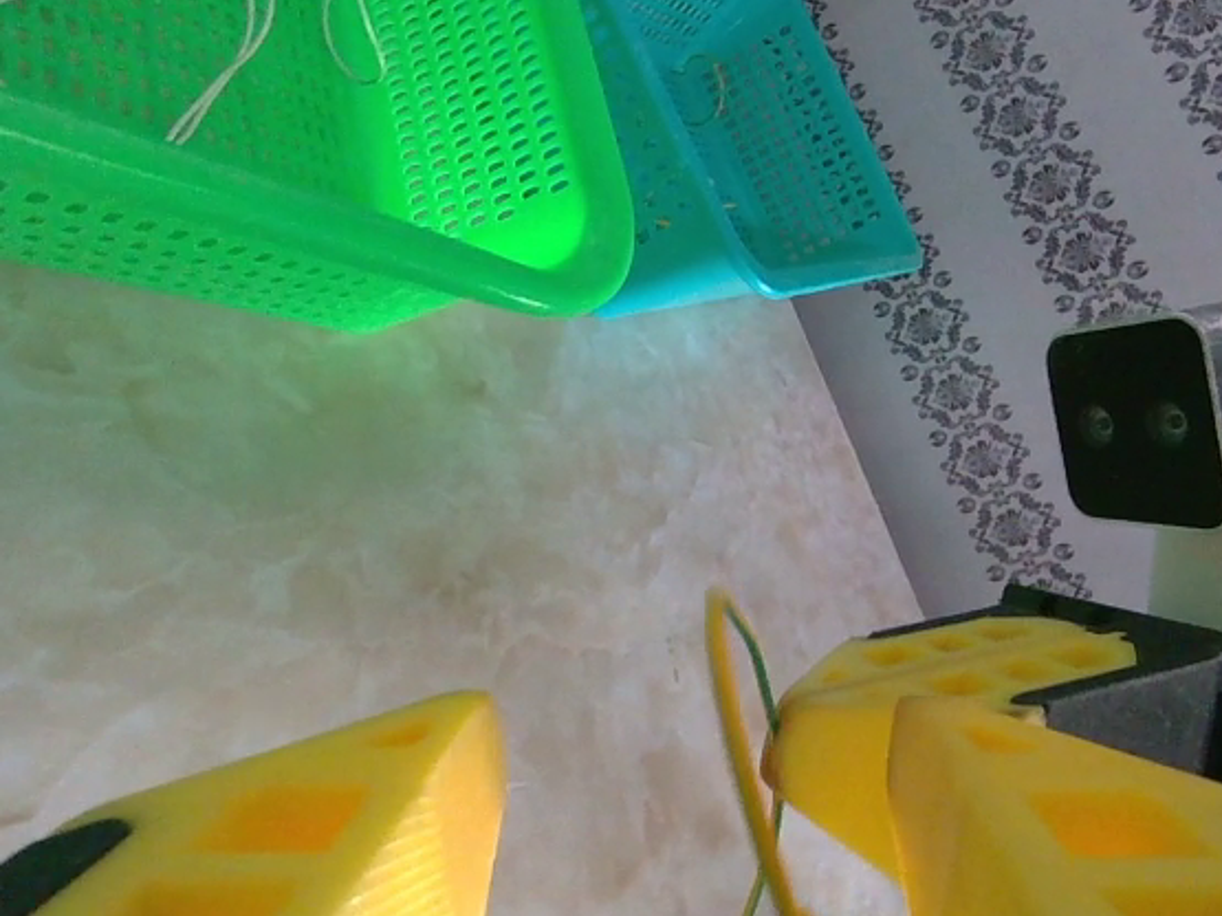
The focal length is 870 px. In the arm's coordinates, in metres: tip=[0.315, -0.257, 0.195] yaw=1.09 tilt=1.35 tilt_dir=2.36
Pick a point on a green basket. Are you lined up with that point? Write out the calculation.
Green basket: at (492, 73)
Where the gripper would land, going straight down: below the picture
Gap right in the picture ≈ 0.002 m
Gap up in the picture ≈ 0.289 m
Picture right, in the arm's axes = (cos(yaw), sin(yaw)) = (cos(1.09), sin(1.09)) = (0.462, 0.887)
Picture up, in the arm's axes = (-sin(yaw), cos(yaw)) = (-0.887, 0.462)
Move = gap right × picture right + gap up × picture up = 0.002 × (0.462, 0.887) + 0.289 × (-0.887, 0.462) = (-0.255, 0.135) m
Target = tip + move = (0.315, -0.257) + (-0.255, 0.135) = (0.060, -0.122) m
Distance to move = √((-0.255)² + 0.135²) = 0.289 m
Lined up (within 0.02 m)? 0.289 ≥ 0.02, so no
